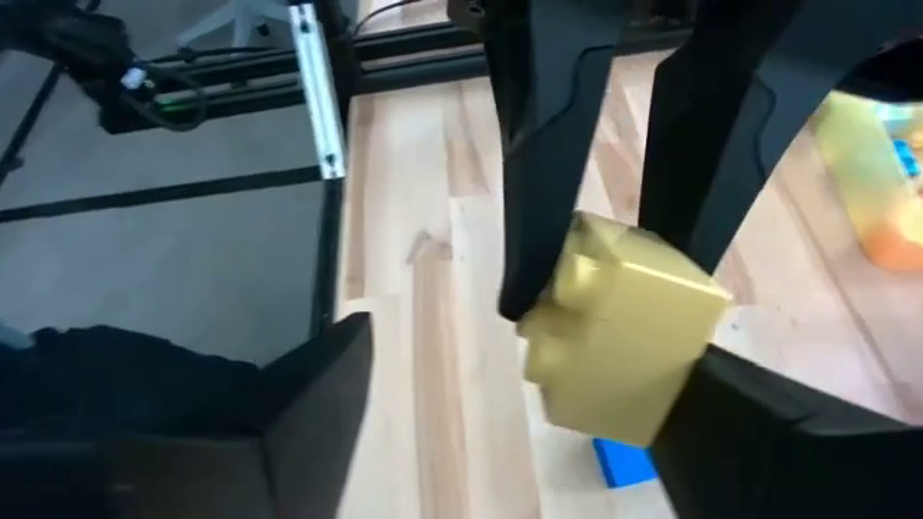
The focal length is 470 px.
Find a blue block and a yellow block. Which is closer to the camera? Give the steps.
Blue block: at (626, 466), depth ≈ 26.7 cm
Yellow block: at (616, 330), depth ≈ 7.3 cm
Depths: 7.3 < 26.7
Closer to the camera: yellow block
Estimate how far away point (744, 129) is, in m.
0.087
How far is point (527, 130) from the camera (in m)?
0.085
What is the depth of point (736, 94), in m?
0.088
